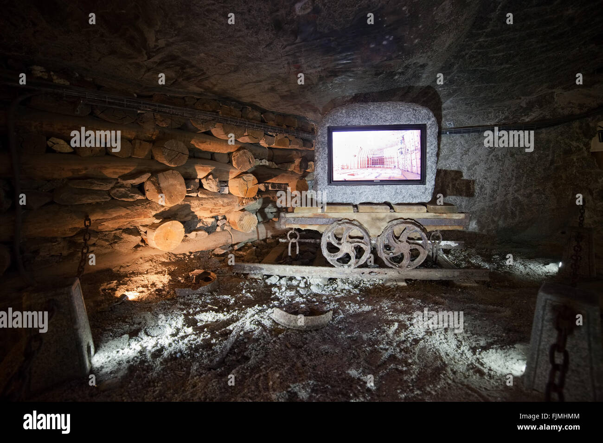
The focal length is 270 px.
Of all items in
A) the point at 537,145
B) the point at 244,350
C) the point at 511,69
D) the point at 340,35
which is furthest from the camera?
the point at 537,145

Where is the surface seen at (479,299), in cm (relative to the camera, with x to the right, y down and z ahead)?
(247, 108, 368)

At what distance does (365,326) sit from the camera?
3.12 metres

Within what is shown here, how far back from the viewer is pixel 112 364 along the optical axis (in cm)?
251

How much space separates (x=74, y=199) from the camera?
3.98 metres

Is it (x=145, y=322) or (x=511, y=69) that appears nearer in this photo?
(x=145, y=322)

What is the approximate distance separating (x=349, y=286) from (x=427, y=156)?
8.24 feet

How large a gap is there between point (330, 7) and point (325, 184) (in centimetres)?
239

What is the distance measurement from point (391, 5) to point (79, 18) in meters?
3.50

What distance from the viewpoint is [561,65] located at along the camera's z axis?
432 centimetres

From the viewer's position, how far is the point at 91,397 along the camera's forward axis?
2139 mm

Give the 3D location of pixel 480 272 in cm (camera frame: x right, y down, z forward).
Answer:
(272, 77, 403)

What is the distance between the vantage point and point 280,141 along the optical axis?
6574mm

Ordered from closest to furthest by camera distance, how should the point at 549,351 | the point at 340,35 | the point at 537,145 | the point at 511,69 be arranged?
the point at 549,351 → the point at 340,35 → the point at 511,69 → the point at 537,145

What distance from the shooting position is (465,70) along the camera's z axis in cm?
434

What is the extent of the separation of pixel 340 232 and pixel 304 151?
3.73 meters

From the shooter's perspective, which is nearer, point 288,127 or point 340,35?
point 340,35

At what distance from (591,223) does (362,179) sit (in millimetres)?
5196

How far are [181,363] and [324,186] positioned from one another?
3.26 m

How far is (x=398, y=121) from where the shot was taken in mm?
4340

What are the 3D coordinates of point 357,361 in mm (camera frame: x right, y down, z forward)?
(535, 1338, 2539)

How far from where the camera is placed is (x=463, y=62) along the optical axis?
13.6ft
